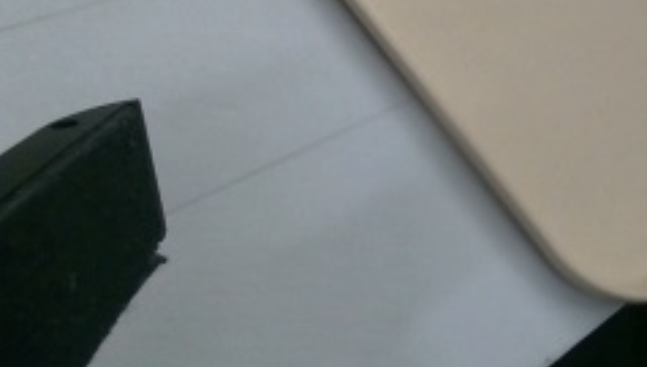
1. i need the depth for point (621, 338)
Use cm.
19.0 centimetres
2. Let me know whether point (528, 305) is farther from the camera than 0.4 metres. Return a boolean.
false
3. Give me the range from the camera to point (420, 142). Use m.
0.218 metres
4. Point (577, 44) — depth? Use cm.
24.6 centimetres
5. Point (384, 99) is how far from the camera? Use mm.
226 millimetres
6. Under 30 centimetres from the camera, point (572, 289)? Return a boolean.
true
